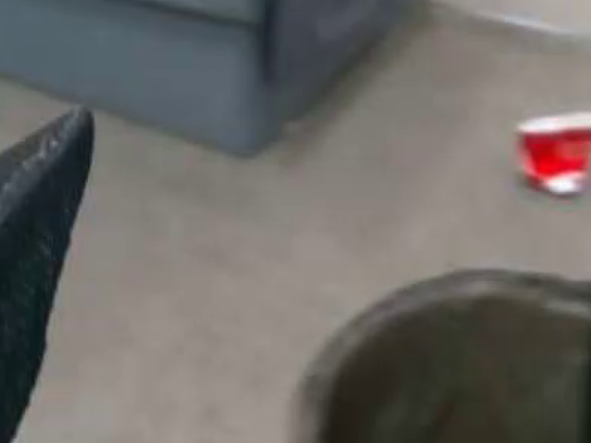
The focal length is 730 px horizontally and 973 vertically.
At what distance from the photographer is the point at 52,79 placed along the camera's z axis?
1.21 m

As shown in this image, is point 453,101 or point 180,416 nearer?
point 180,416

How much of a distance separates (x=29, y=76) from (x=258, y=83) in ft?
1.51

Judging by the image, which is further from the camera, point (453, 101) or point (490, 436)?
point (453, 101)

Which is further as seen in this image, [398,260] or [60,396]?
[398,260]

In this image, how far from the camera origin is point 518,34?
5.074 feet

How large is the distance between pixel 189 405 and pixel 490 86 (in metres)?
0.83

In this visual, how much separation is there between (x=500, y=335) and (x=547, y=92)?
959mm

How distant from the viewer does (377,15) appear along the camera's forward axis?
51.63 inches

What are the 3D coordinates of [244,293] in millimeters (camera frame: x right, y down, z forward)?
(-59, 64, 878)

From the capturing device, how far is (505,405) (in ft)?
1.57

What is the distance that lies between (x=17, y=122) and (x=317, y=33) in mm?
499

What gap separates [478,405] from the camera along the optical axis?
1.582 feet

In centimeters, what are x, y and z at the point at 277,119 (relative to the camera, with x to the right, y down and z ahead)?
(-2.6, -11.9, 112.9)

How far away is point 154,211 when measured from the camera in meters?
1.00

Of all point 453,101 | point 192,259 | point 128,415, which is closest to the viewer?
point 128,415

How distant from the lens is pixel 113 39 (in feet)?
3.67

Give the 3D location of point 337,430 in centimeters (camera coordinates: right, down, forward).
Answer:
(2.5, 8.9, 42.6)

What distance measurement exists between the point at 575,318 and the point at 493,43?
112.2cm

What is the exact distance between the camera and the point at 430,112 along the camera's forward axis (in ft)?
4.10

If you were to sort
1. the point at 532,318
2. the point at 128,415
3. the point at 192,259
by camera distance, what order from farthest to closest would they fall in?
the point at 192,259 → the point at 128,415 → the point at 532,318

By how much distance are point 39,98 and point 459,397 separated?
95.0 cm

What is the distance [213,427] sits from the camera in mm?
722
